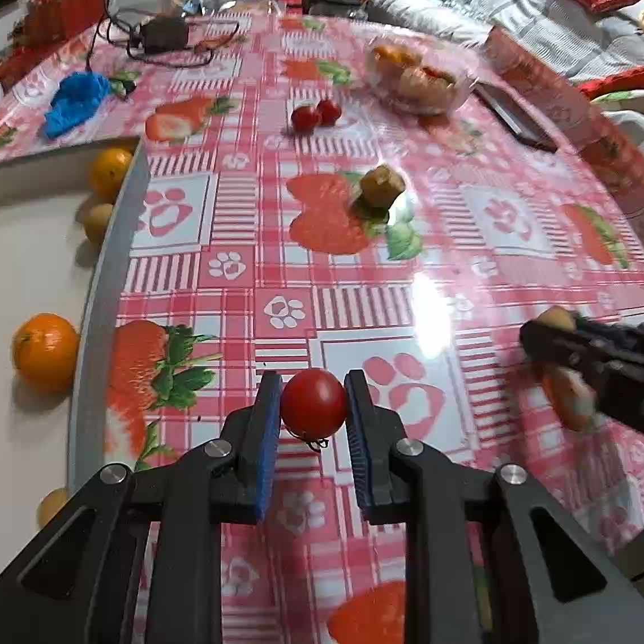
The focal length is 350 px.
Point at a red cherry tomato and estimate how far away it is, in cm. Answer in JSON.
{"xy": [313, 403], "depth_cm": 10.2}
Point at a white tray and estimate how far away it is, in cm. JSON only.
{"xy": [105, 270], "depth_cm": 13.8}
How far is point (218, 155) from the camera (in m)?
0.23
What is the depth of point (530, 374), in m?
0.16
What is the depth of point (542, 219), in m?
0.24
